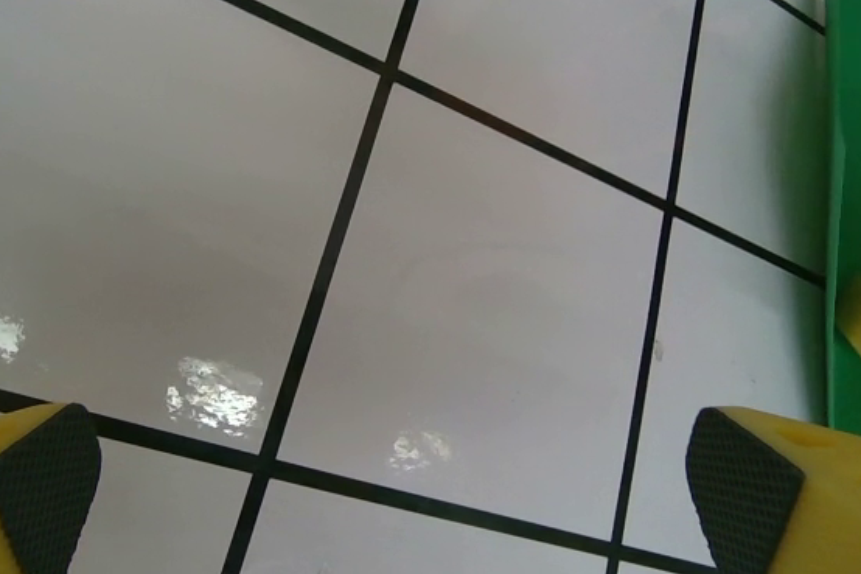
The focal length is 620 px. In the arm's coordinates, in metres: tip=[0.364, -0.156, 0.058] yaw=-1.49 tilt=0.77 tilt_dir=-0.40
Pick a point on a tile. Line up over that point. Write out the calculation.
Tile: at (471, 369)
Where the gripper would land: (300, 403)
Gap right in the picture ≈ 0.045 m
Gap up in the picture ≈ 0.006 m
Picture right, in the arm's axes = (cos(yaw), sin(yaw)) = (cos(-1.49), sin(-1.49)) = (0.081, -0.997)
Picture up, in the arm's axes = (-sin(yaw), cos(yaw)) = (0.997, 0.081)
Move = gap right * picture right + gap up * picture up = 0.045 * (0.081, -0.997) + 0.006 * (0.997, 0.081) = (0.010, -0.044) m
Goal = tip + move = (0.364, -0.156) + (0.010, -0.044) = (0.374, -0.200) m
Distance to move = sqrt(0.010^2 + (-0.044)^2) = 0.045 m
Already lined up (within 0.02 m)? 0.045 >= 0.02, so no
